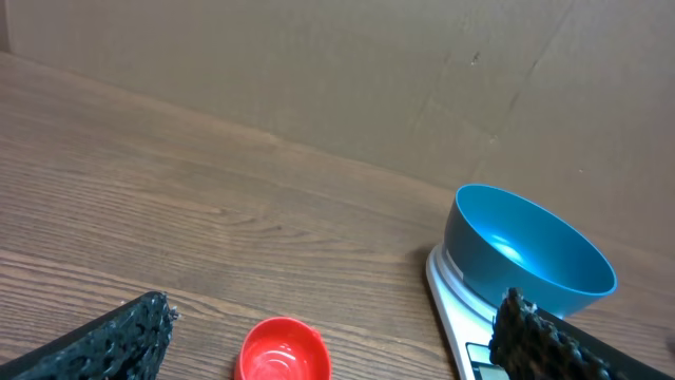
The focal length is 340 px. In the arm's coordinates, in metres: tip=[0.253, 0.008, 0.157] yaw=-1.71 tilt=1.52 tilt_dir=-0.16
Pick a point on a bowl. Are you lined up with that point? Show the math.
Bowl: pixel (514, 246)
Spot straight below the gripper: below the picture
Error right in the picture ≈ 0.271 m
Error up in the picture ≈ 0.272 m
Picture right, in the arm's axes = (cos(yaw), sin(yaw)) = (cos(-1.71), sin(-1.71)) = (-0.139, -0.990)
Picture up, in the arm's axes = (-sin(yaw), cos(yaw)) = (0.990, -0.139)
Move = error right * picture right + error up * picture up = 0.271 * (-0.139, -0.990) + 0.272 * (0.990, -0.139) = (0.232, -0.306) m
Goal = tip + move = (0.253, 0.008) + (0.232, -0.306) = (0.485, -0.298) m
Distance to move = sqrt(0.232^2 + (-0.306)^2) = 0.384 m
Lined up (within 0.02 m)? 0.384 >= 0.02, so no
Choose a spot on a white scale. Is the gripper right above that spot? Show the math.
White scale: pixel (467, 312)
Spot straight below the gripper: below the picture
Error right in the picture ≈ 0.183 m
Error up in the picture ≈ 0.168 m
Picture right, in the arm's axes = (cos(yaw), sin(yaw)) = (cos(-1.71), sin(-1.71)) = (-0.139, -0.990)
Picture up, in the arm's axes = (-sin(yaw), cos(yaw)) = (0.990, -0.139)
Move = error right * picture right + error up * picture up = 0.183 * (-0.139, -0.990) + 0.168 * (0.990, -0.139) = (0.141, -0.205) m
Goal = tip + move = (0.253, 0.008) + (0.141, -0.205) = (0.394, -0.197) m
Distance to move = sqrt(0.141^2 + (-0.205)^2) = 0.249 m
Lined up (within 0.02 m)? 0.249 >= 0.02, so no
